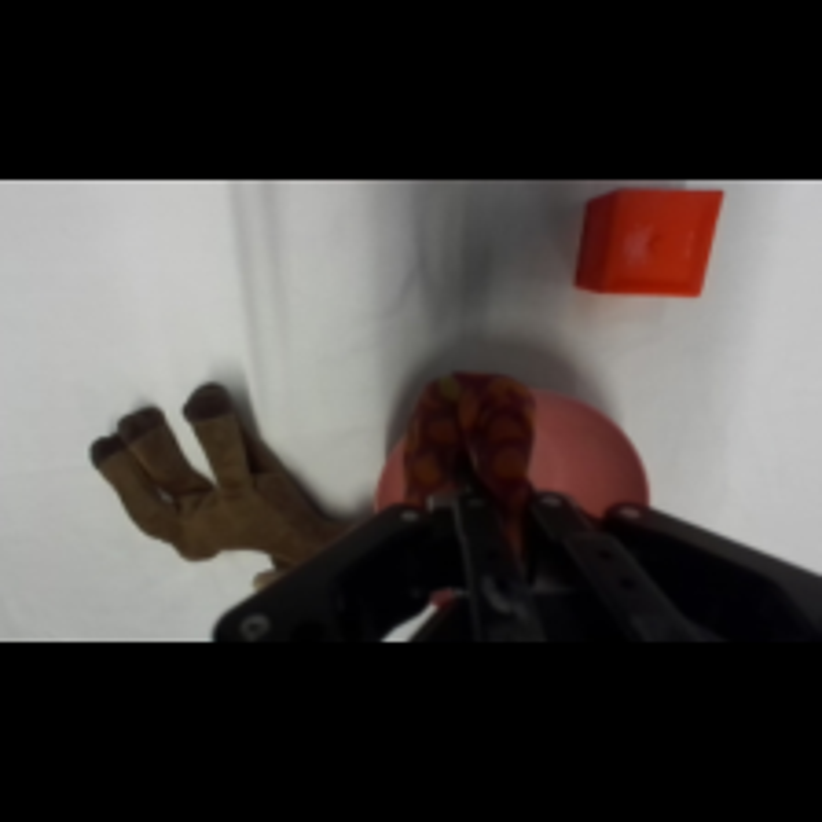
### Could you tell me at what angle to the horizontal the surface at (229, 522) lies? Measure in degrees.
7°

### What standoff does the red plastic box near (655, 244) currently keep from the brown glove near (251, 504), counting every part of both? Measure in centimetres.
23.2 cm

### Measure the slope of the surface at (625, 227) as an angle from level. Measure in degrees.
2°

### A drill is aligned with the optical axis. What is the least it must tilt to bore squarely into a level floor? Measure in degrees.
17°

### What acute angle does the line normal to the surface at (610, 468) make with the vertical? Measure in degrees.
61°

